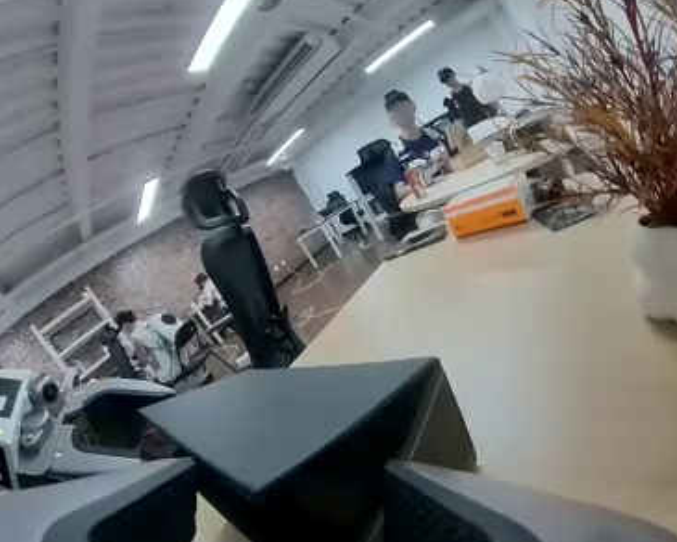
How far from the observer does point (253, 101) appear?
410.5cm

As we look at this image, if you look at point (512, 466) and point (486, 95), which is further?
point (486, 95)

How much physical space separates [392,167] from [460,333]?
1.998 m

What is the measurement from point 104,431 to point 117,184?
471.6 cm

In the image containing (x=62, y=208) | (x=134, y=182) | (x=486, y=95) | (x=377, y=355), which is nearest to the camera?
(x=377, y=355)

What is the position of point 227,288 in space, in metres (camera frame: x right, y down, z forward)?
(-0.318, 0.044, 0.756)

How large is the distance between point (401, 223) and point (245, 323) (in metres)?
1.733

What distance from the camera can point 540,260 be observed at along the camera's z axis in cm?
35.5

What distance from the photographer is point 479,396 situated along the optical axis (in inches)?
8.63

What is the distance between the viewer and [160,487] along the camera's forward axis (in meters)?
0.060

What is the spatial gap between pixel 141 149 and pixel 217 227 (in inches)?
147.96

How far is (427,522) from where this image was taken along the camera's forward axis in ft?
0.216

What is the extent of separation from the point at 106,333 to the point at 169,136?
119.50 inches

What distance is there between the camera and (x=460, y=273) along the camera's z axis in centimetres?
45.3

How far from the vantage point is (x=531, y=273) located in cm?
34.2

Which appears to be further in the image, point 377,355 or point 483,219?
point 483,219

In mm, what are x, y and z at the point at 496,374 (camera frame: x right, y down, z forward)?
(148, 88, 232)

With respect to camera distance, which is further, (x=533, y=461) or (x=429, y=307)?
(x=429, y=307)

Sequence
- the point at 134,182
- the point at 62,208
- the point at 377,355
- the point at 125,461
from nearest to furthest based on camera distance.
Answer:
the point at 125,461 < the point at 377,355 < the point at 62,208 < the point at 134,182

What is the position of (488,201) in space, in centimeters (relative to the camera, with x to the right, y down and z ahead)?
(28.6, -13.8, 51.7)

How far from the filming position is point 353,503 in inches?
3.51

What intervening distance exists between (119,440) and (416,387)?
0.923 ft

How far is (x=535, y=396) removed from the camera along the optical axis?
0.617 ft
